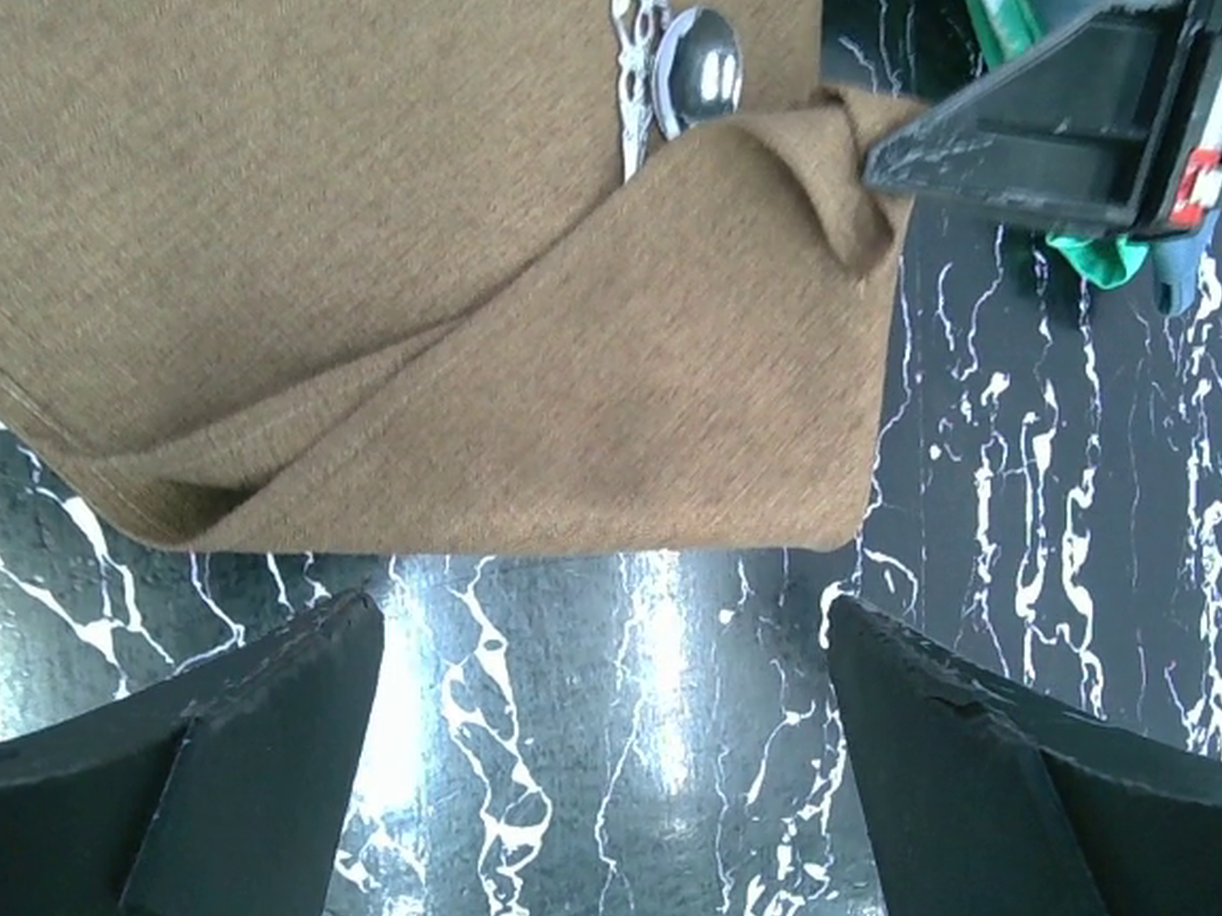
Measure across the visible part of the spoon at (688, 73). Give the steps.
Physical span: about 3.2 cm
Opposite edges: (655, 73), (740, 73)
Span in the image = 740 - 655 = 85 px
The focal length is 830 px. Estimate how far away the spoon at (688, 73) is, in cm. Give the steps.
Depth = focal length * physical span / span in the image = 830 * 3.2 / 85 = 31.2 cm
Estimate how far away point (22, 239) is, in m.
0.21
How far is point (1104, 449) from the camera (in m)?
0.45
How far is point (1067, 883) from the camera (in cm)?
6.7
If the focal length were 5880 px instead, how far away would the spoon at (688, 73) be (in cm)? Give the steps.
Depth = focal length * physical span / span in the image = 5880 * 3.2 / 85 = 221.4 cm
